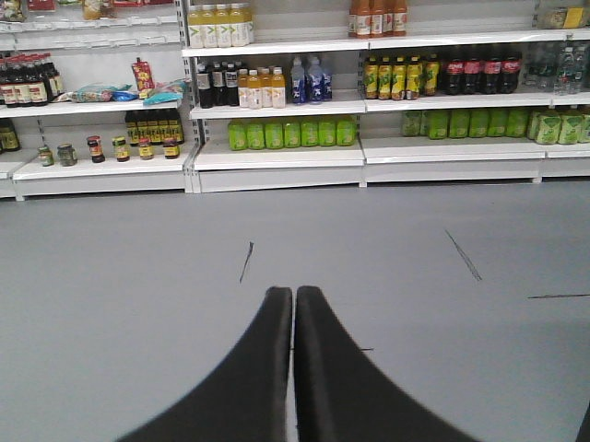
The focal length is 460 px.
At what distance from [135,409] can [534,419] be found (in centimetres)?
101.6

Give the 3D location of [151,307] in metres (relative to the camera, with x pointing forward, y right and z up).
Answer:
(1.624, -0.494, -0.353)

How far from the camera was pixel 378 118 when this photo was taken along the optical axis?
2.614 m

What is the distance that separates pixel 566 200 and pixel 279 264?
144.5 cm

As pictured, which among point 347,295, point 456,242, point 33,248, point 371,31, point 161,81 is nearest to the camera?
point 347,295

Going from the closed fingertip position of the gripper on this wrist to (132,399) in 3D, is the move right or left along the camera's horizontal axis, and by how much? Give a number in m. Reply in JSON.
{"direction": "left", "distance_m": 0.436}

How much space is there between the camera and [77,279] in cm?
179.9

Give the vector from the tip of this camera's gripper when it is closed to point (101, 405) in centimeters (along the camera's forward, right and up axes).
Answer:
(113.1, -51.3, -50.8)

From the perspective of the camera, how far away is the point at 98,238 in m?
2.095

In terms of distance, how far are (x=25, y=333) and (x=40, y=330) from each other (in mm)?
45

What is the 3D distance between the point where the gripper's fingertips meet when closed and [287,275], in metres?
1.619

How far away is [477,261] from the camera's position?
69.10 inches

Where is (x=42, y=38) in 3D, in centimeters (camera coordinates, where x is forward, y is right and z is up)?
(251.1, -135.1, 92.6)

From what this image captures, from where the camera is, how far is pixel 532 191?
2.276m

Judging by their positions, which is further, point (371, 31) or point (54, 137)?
point (54, 137)

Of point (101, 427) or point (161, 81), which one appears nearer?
point (101, 427)

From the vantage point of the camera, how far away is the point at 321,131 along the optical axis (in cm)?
250.3

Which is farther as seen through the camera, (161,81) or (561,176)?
(161,81)

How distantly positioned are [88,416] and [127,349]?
247 mm

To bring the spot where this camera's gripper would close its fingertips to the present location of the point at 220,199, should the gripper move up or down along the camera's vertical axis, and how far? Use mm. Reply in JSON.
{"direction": "up", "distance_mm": 72}

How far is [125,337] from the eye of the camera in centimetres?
148.8

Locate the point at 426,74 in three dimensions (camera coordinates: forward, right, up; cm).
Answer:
(228.1, 67.3, 66.7)

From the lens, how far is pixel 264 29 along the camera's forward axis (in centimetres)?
247.5

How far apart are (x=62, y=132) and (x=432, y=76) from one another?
2.121 meters

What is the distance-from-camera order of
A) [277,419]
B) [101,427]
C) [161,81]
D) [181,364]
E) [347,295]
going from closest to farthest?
[277,419] < [101,427] < [181,364] < [347,295] < [161,81]

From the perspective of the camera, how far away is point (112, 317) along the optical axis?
5.191 feet

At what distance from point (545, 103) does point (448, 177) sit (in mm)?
559
